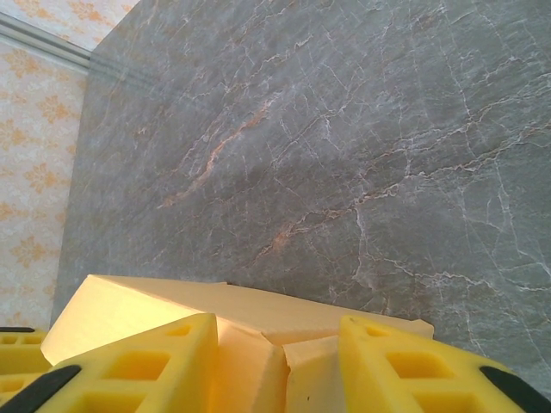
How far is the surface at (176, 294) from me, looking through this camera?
The camera is 149mm from the surface at (176, 294).
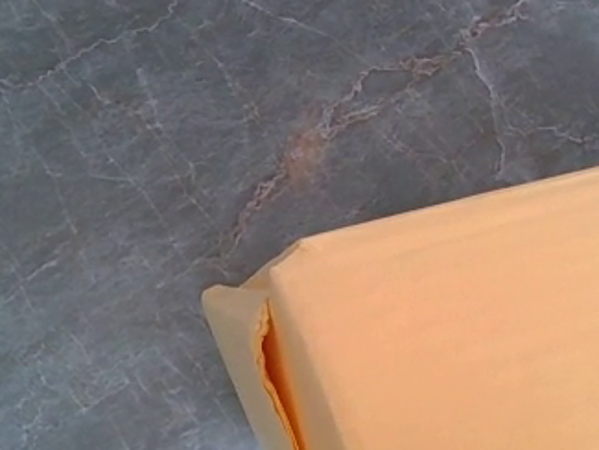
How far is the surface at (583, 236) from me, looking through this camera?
The camera is 92mm from the surface at (583, 236).
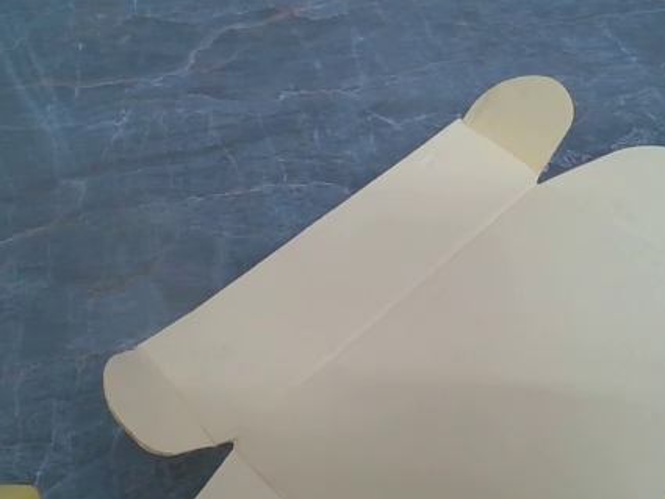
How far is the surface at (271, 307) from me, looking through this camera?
The camera is 195mm from the surface at (271, 307).
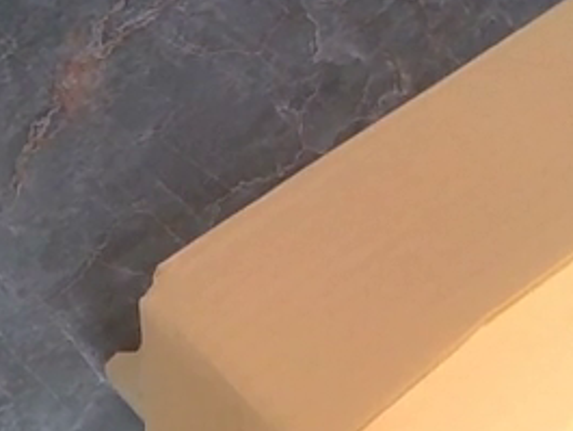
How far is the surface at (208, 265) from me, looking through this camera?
The camera is 101mm from the surface at (208, 265).
